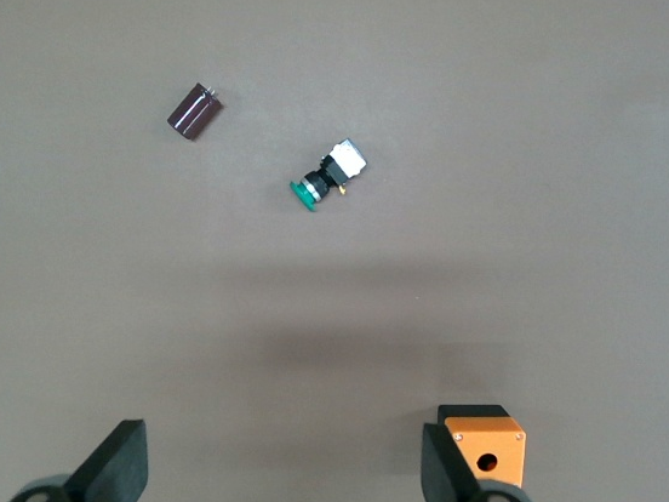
From this vantage point, how far off is pixel (394, 61)?
(1) 11.8 cm (2) 19.0 cm (3) 30.7 cm (4) 49.6 cm
4
distance camera pixel (119, 172)
(1) 50.1 cm (2) 27.7 cm
1
Guess how far pixel (520, 286) is from the lens.
(1) 30.0 cm (2) 53.5 cm
2
What depth does the camera see pixel (342, 404) at?
(1) 114.9 cm (2) 54.8 cm
2
Find the distance between pixel (123, 98) and the camera.
(1) 33.3 cm (2) 22.7 cm (3) 72.1 cm (4) 49.0 cm
4
Please tell me the depth of pixel (329, 50) as seen from the camera.
(1) 49.2 cm (2) 25.7 cm
1
What depth does the camera see pixel (335, 353) at?
(1) 12.5 cm (2) 26.0 cm (3) 53.9 cm (4) 111.7 cm
3
If you stretched a string from pixel (329, 50) straight to pixel (123, 98), how long would it be?
(1) 22.3 cm (2) 33.9 cm
1
